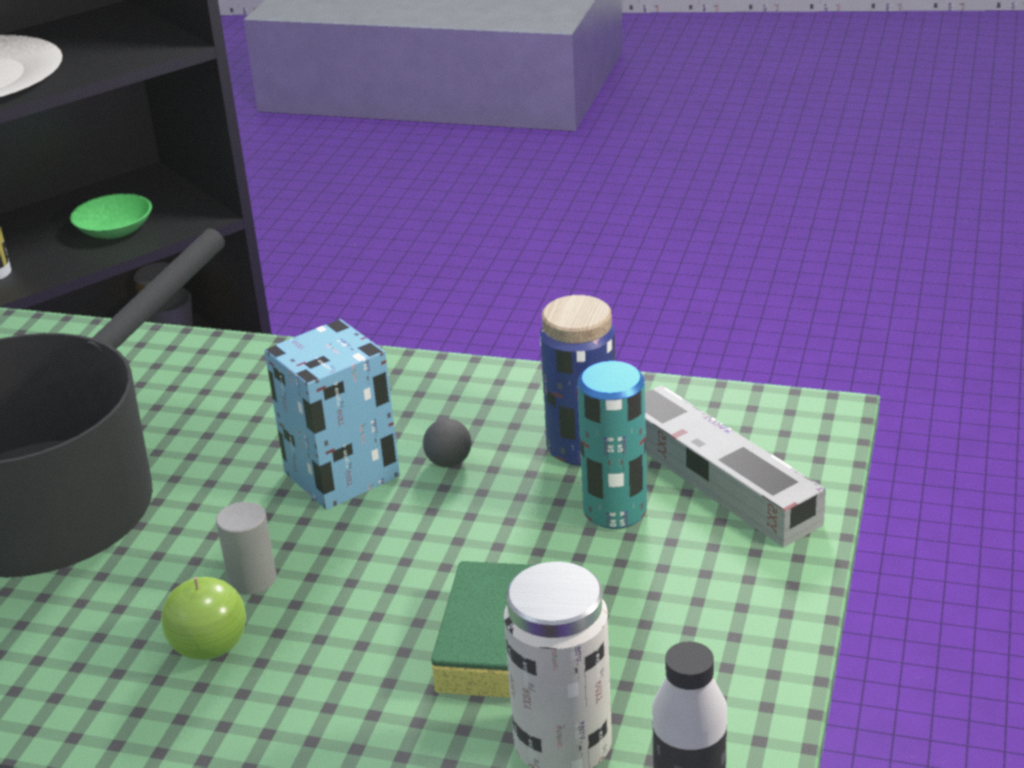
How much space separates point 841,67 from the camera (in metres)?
4.282

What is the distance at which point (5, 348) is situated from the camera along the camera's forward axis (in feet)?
4.701

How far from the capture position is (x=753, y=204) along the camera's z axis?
364.9 centimetres

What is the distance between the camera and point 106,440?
4.319 feet

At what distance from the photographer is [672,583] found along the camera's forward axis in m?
1.275

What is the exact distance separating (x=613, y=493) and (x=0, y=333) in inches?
28.20

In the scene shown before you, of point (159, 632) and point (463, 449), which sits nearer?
point (159, 632)

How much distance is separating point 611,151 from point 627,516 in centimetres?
268.9

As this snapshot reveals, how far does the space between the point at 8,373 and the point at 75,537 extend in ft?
0.655

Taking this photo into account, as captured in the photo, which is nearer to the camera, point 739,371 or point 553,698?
point 553,698

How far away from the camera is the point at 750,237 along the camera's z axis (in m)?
3.519

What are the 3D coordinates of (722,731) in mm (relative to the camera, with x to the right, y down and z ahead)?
(132, 218, 1021)

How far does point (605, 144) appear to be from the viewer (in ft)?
13.004

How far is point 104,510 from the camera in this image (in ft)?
4.391

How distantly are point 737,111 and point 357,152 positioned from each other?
95.5 centimetres

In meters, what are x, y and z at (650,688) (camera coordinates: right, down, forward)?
(0.100, 0.220, 1.179)

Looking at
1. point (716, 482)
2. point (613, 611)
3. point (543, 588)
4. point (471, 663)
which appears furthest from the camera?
point (716, 482)
